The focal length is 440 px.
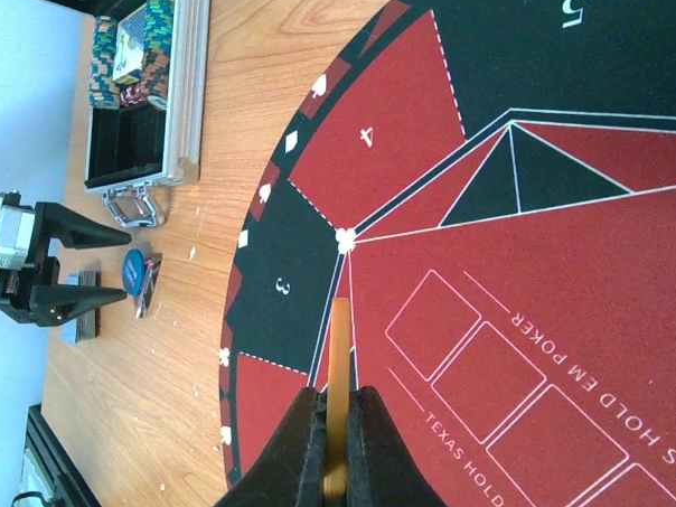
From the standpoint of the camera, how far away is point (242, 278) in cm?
33.3

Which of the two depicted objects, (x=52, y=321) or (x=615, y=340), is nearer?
(x=615, y=340)

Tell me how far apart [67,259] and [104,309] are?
175 mm

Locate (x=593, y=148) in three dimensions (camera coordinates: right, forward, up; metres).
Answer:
(0.102, 0.174, 0.042)

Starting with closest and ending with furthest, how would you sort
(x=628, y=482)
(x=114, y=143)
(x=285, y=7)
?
(x=628, y=482)
(x=285, y=7)
(x=114, y=143)

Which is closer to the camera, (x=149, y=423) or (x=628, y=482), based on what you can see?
(x=628, y=482)

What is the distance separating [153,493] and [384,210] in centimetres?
37.1

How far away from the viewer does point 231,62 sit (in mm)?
367

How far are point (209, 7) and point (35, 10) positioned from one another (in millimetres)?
479

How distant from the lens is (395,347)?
234 millimetres

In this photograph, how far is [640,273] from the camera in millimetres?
161

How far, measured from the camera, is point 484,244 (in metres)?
0.204

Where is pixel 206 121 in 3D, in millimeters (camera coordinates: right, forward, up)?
(-117, 387, 117)

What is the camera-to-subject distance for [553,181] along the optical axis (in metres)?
0.184

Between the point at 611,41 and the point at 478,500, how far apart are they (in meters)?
0.203

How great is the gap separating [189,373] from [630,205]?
0.348 m

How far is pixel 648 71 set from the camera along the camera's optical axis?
0.163m

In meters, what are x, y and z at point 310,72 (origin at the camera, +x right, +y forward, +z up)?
(-0.019, 0.297, 0.123)

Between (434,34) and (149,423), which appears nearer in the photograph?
(434,34)

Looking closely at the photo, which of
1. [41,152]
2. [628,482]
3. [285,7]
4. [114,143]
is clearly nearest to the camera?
[628,482]

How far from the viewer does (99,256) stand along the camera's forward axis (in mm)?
552

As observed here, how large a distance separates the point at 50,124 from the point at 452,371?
771mm

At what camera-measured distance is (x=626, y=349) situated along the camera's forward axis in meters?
0.163
